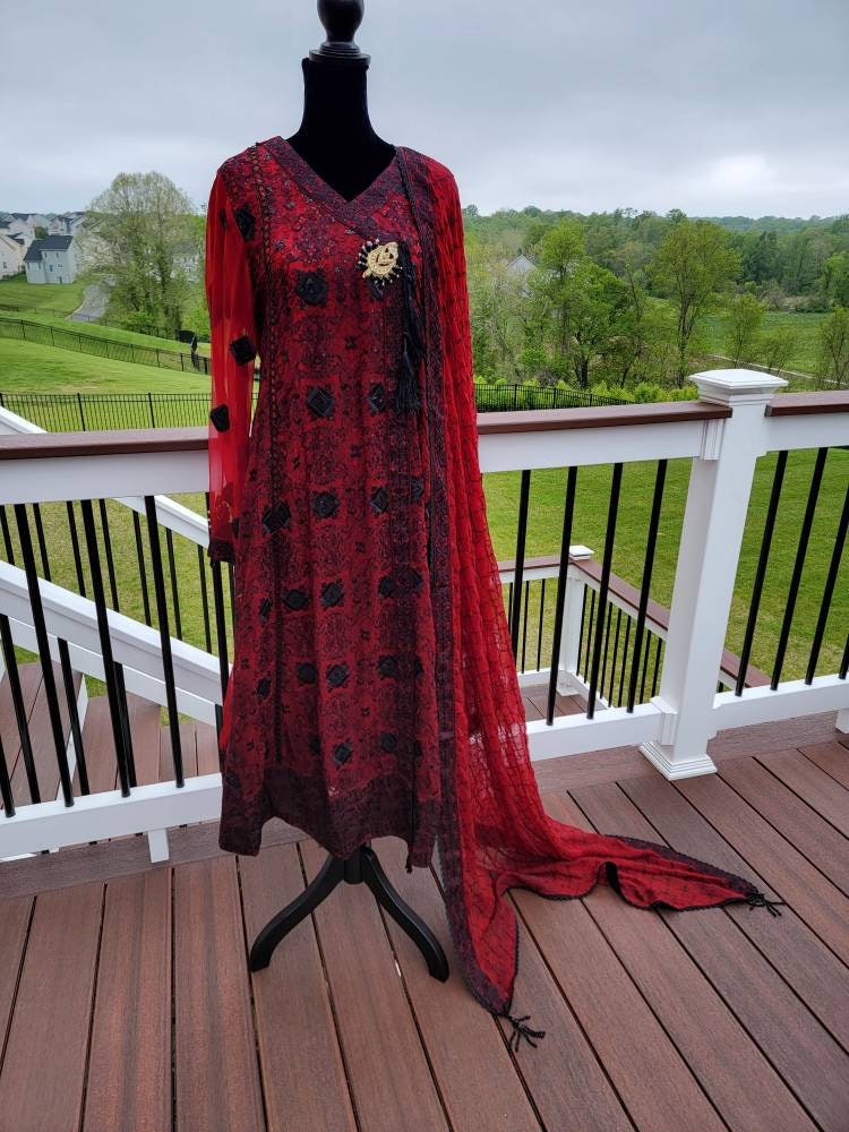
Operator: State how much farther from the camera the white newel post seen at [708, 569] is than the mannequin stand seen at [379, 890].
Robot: 1.1 ft
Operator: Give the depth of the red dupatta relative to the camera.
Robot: 5.4 ft
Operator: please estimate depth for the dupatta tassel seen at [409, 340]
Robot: 4.3 ft
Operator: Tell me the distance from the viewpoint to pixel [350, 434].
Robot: 4.5 ft
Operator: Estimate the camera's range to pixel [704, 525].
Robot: 6.5 ft
